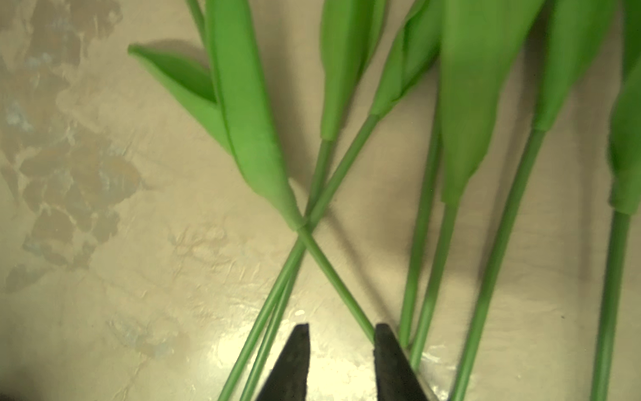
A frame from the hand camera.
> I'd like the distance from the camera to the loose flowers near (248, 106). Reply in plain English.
From where the picture was taken, the loose flowers near (248, 106) are about 11.9 cm away.
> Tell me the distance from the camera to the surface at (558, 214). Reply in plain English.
The z-distance from the camera to the surface at (558, 214) is 11.2 cm.
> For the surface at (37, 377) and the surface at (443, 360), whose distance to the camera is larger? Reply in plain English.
Checking the surface at (37, 377) against the surface at (443, 360), the farther from the camera turns out to be the surface at (37, 377).
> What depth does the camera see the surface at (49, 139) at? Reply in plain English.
Measured from the camera, the surface at (49, 139) is 17.6 cm away.
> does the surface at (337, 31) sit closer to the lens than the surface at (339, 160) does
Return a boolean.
true
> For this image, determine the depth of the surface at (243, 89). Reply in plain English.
The surface at (243, 89) is at a depth of 11.8 cm.
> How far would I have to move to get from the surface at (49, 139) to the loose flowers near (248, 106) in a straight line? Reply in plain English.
The straight-line distance between the surface at (49, 139) and the loose flowers near (248, 106) is 13.8 cm.
